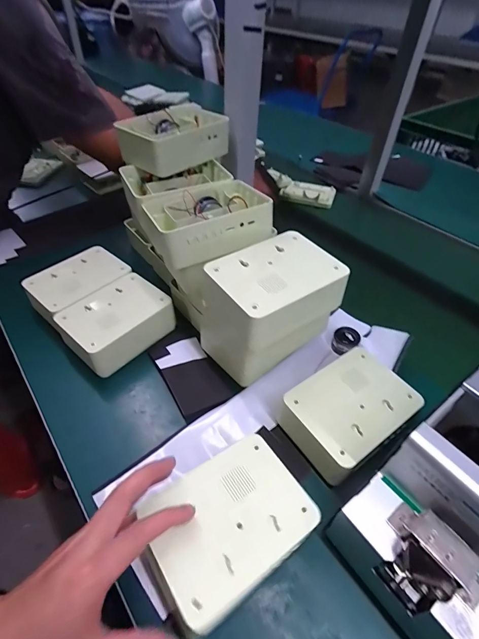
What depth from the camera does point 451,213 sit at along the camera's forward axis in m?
0.90

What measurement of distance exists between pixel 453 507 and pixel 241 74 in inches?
20.85

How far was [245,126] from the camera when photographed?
20.17 inches

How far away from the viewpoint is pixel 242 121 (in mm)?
506

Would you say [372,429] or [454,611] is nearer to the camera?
[454,611]

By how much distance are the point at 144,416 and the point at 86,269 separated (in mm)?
273

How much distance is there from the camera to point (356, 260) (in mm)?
906

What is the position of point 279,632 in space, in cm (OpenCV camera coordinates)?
(3.5, 27.1, 29.8)

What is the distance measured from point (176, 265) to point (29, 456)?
93.1 centimetres

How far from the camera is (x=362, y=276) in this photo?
0.91 metres

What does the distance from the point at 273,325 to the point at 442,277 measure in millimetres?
777

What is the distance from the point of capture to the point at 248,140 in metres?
0.53

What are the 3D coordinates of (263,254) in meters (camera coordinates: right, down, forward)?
(0.028, -0.075, 0.397)

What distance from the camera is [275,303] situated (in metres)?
0.34

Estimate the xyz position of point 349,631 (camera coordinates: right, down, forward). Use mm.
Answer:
(97, 274, 302)

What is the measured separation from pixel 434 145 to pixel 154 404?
4.248ft

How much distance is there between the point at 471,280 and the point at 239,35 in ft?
2.58

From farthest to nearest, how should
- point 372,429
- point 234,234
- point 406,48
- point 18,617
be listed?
point 406,48, point 234,234, point 372,429, point 18,617

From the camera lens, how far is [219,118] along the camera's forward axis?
507 millimetres

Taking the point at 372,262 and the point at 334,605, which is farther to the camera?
the point at 372,262

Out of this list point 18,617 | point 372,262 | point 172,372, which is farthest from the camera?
point 372,262

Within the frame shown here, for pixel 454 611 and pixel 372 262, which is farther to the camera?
pixel 372 262

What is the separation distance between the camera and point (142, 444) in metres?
0.42
